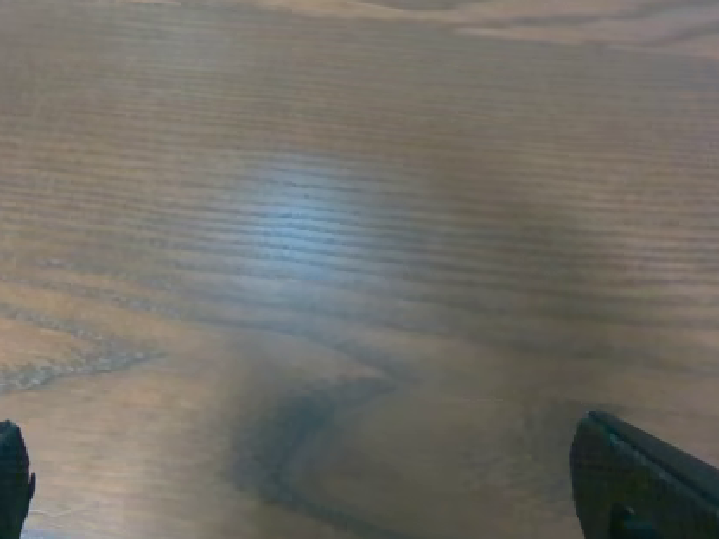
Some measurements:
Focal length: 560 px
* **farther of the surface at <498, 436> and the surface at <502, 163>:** The surface at <502, 163>.
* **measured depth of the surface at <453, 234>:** 22.8 cm.
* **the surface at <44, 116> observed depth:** 22.6 cm.
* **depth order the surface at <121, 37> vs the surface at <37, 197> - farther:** The surface at <121, 37>.
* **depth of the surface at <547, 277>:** 22.4 cm.
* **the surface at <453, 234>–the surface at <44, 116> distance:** 18.1 cm.
